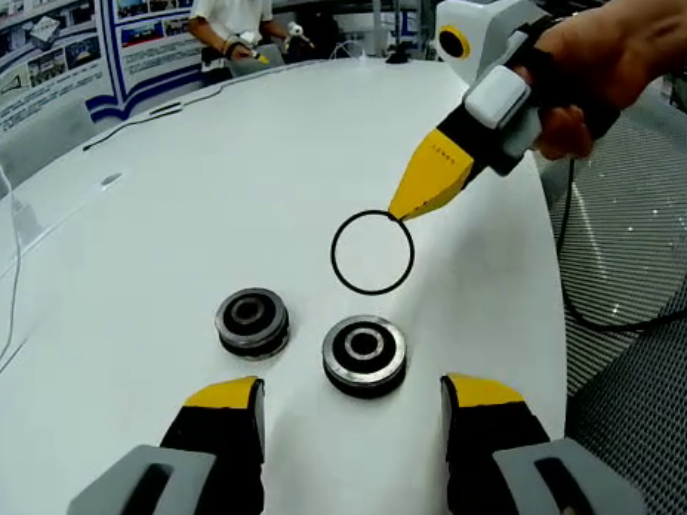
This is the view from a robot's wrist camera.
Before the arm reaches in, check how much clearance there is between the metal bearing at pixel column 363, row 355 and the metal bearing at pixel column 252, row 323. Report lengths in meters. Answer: 0.026
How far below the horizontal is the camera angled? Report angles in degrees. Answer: 41
